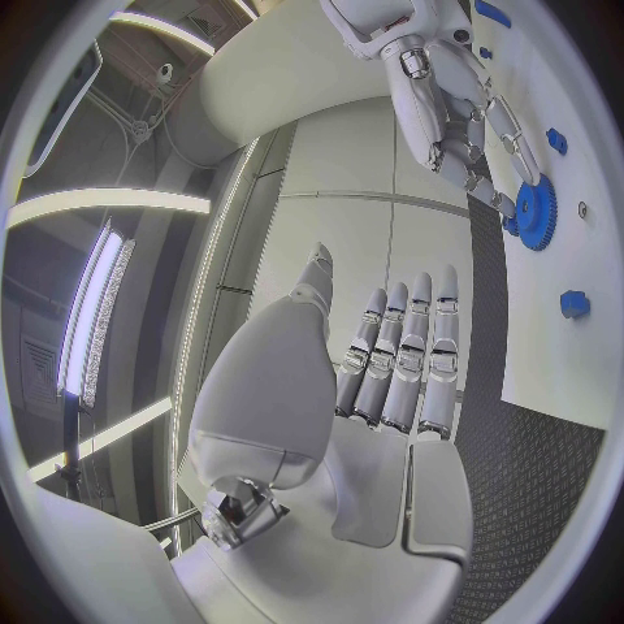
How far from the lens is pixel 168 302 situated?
1375 millimetres

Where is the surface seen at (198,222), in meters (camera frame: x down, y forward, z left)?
(-0.756, 1.493, 1.191)

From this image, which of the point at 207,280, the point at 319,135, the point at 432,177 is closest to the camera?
the point at 432,177

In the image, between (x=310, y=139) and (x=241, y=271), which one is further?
(x=241, y=271)

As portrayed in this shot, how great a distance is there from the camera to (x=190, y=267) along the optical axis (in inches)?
57.40

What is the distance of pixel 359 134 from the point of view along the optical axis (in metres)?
0.993

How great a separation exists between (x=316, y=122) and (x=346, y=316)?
1.348 meters

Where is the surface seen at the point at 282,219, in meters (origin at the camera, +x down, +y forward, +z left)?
(-0.537, 1.159, 0.222)

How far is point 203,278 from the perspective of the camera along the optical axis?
1.440m

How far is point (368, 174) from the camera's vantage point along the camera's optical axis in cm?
93.9

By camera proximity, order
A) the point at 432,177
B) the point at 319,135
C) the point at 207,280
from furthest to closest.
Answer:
the point at 207,280 > the point at 319,135 > the point at 432,177

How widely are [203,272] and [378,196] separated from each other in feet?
4.951

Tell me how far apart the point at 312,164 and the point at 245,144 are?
2.892 ft

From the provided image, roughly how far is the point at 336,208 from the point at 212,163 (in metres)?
1.654

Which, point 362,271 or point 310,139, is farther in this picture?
point 310,139

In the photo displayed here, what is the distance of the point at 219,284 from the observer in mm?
1651

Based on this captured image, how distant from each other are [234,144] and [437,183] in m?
1.804

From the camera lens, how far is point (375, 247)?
0.886 m

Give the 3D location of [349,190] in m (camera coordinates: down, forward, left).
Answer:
(-0.615, 0.978, -0.213)

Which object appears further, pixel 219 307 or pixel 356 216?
pixel 219 307

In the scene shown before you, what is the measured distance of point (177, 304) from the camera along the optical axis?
4.671 ft

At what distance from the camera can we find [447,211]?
73.6 centimetres

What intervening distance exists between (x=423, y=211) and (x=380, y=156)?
41.7 centimetres
